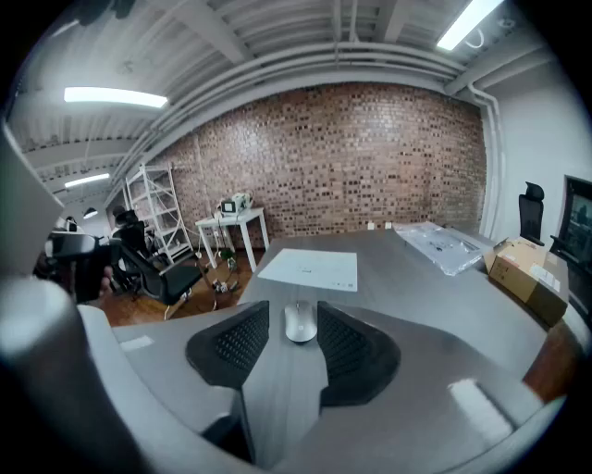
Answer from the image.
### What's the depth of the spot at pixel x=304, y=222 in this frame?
about 1.99 meters

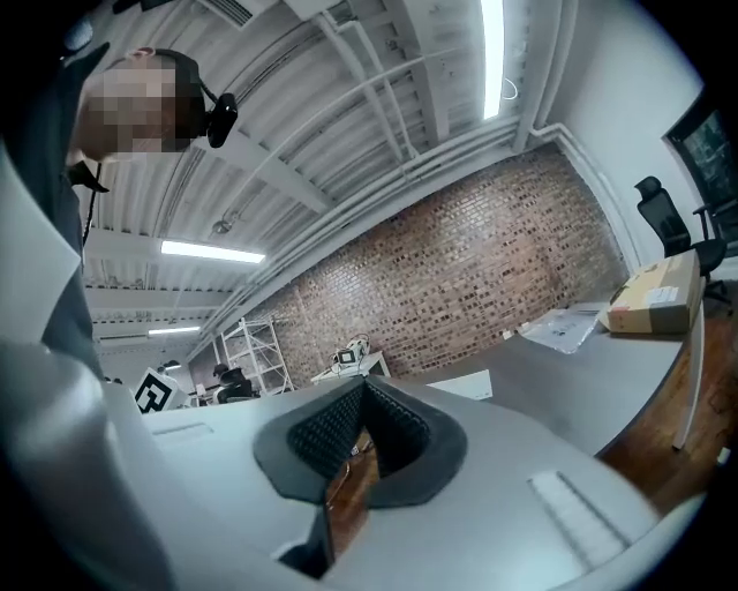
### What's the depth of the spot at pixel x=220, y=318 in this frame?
about 3.52 meters

